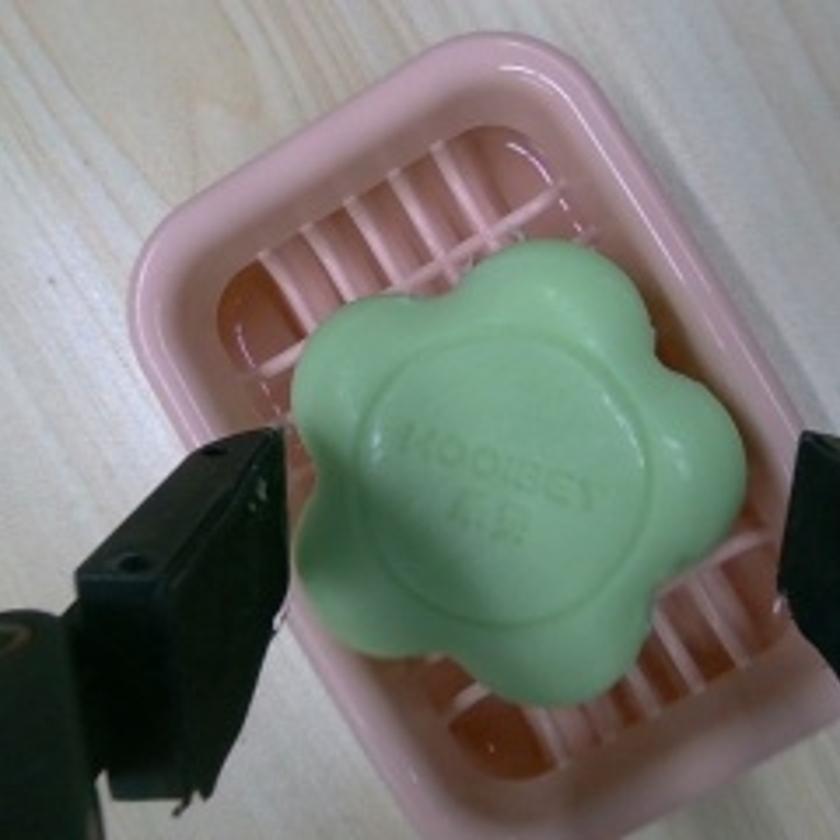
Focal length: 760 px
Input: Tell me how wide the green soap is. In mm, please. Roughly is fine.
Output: 57 millimetres.
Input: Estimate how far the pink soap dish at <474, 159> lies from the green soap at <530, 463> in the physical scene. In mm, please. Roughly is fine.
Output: 59 millimetres.
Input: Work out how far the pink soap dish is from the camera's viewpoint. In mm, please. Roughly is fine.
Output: 129 millimetres.
